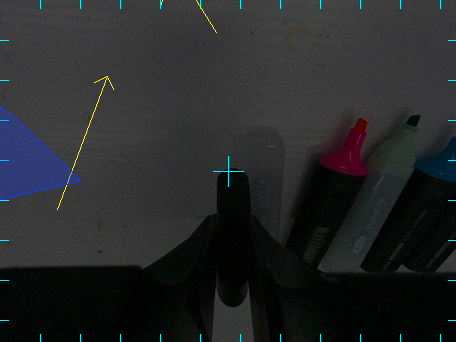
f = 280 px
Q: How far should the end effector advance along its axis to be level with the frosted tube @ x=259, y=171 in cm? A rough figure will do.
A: 2
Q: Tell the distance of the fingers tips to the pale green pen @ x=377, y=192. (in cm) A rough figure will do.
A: 8
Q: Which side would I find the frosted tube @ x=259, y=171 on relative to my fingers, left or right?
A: right
